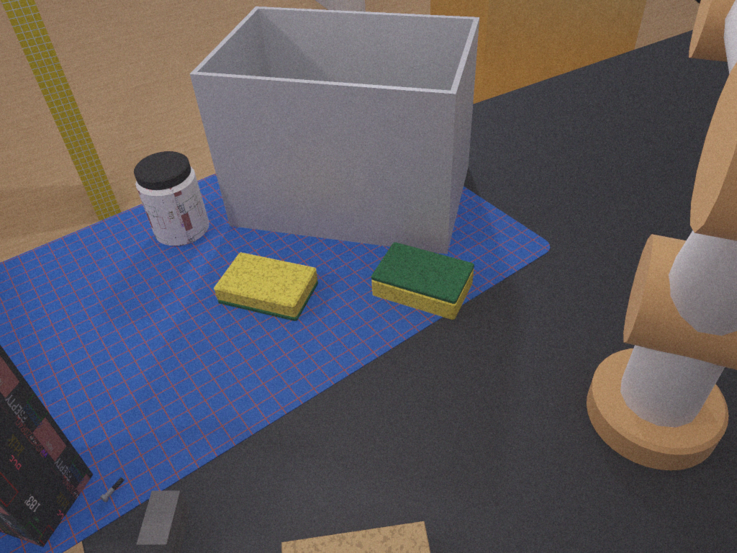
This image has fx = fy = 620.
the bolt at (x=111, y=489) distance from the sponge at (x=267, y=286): 26.7 centimeters
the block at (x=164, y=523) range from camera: 51.2 centimeters
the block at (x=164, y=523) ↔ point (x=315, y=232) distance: 41.4 centimeters
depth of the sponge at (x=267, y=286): 72.1 centimeters
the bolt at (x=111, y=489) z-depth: 56.7 centimeters
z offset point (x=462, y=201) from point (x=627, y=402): 29.0 centimeters
